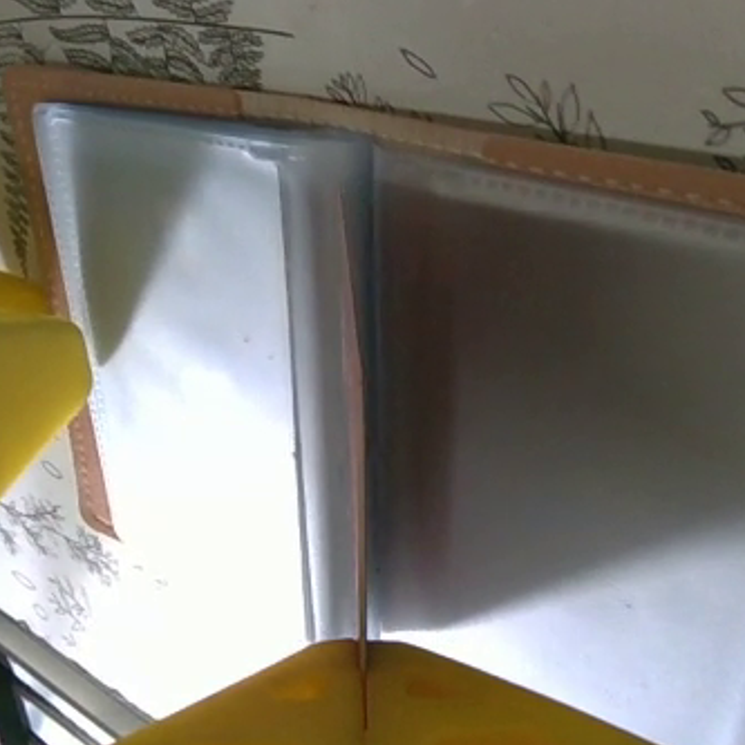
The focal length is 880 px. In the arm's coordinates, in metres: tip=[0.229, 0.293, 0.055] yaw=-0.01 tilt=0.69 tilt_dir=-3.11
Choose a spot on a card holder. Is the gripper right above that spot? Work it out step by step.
Card holder: at (696, 419)
Spot straight below the gripper: (554, 495)
Error right in the image ≈ 0.018 m
Error up in the image ≈ 0.019 m
Image right, in the arm's axes = (cos(yaw), sin(yaw)) = (cos(-0.01), sin(-0.01)) = (1.000, -0.010)
Image up, in the arm's axes = (-sin(yaw), cos(yaw)) = (0.010, 1.000)
Move = error right × image right + error up × image up = 0.018 × (1.000, -0.010) + 0.019 × (0.010, 1.000) = (0.018, 0.019) m
Goal = tip + move = (0.229, 0.293) + (0.018, 0.019) = (0.247, 0.312) m
Distance to move = √(0.018² + 0.019²) = 0.026 m
Lined up (within 0.02 m)? 0.026 ≥ 0.02, so no
